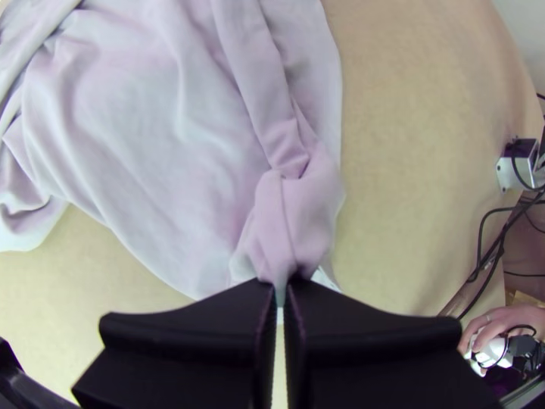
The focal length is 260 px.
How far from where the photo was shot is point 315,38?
0.207 metres

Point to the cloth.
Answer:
(294,216)

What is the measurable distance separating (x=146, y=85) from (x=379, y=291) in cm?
29.7

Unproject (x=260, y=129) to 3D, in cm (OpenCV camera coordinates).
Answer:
(-0.9, -5.6, 19.3)

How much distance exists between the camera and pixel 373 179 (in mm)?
239

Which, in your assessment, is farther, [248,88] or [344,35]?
[344,35]

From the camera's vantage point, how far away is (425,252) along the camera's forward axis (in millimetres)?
267

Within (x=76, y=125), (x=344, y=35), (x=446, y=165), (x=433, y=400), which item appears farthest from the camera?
(x=446, y=165)

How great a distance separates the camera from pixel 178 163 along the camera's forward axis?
0.195 meters

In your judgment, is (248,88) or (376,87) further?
(376,87)

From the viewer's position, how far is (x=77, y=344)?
19.7cm

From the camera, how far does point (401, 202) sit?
0.249 m

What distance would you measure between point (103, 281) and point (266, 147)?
19.0 centimetres

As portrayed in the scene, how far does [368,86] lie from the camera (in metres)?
0.225

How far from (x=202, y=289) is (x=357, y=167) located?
175mm

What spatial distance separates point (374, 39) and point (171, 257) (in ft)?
0.938

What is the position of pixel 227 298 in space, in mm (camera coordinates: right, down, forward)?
(-13, 27, 70)

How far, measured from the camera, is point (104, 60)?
163 millimetres
